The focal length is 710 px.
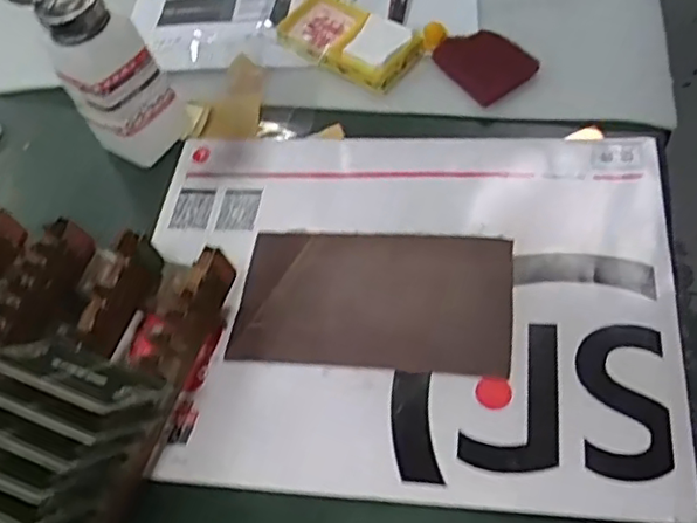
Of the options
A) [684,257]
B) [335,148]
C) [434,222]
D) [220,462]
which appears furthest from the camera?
[684,257]

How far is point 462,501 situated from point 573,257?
0.509ft

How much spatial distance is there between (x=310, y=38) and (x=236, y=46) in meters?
0.06

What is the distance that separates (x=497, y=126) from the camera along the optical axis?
47.7 centimetres

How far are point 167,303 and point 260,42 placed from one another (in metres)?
0.23

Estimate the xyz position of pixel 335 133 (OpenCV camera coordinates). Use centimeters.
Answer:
(-0.9, -9.1, 50.3)

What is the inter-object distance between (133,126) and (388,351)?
23.9 cm

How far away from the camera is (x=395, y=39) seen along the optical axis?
50.7 cm

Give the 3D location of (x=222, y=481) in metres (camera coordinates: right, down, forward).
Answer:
(-0.067, 0.117, 0.383)

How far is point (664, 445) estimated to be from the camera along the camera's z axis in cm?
34.4

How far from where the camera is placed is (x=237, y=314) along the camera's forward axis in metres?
0.44

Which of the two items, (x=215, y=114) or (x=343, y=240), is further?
(x=215, y=114)

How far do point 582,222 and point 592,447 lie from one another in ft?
0.45

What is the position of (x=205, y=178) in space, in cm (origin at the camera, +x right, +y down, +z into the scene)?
(-10.0, -5.8, 49.9)

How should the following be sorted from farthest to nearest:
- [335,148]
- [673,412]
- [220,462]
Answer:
[335,148] > [220,462] > [673,412]

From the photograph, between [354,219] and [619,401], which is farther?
[354,219]

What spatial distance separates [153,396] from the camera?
1.147 feet

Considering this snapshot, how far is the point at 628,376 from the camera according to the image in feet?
1.20

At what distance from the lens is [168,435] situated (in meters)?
0.40

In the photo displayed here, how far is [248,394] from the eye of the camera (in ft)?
1.33

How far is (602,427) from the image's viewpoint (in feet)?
1.17

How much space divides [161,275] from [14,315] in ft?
0.28

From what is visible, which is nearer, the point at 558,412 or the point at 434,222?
the point at 558,412
